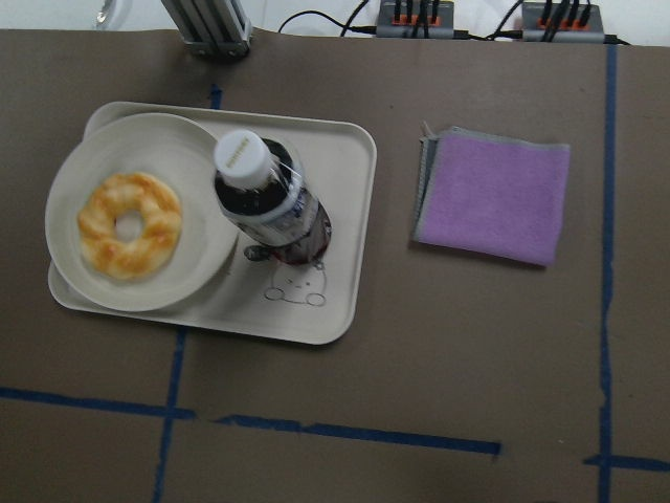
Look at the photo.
Input: Select the object that is smaller in real life: the purple cloth @ (492, 201) or the cap @ (243, 159).
Output: The cap.
Input: The purple cloth @ (492, 201) doesn't move. Which way, right or left, does the tray @ (270, 299) need to travel in the image to reach it?
Output: Right.
Input: which way does the purple cloth @ (492, 201) need to move to get to the cap @ (243, 159)? left or right?
Output: Left.
Input: Is the cap @ (243, 159) supposed to come closer to the camera or go farther from the camera to get to the purple cloth @ (492, 201)?
Output: Farther.
Input: From where the camera sits, is the tray @ (270, 299) closer or farther than the cap @ (243, 159)?
Output: Farther.
Input: In the image, to move the tray @ (270, 299) to the cap @ (243, 159), is the direction down or up?
Output: Up.
Input: On the screen, to get to the tray @ (270, 299), which vertical direction does the purple cloth @ (492, 201) need to take?
Output: Down.
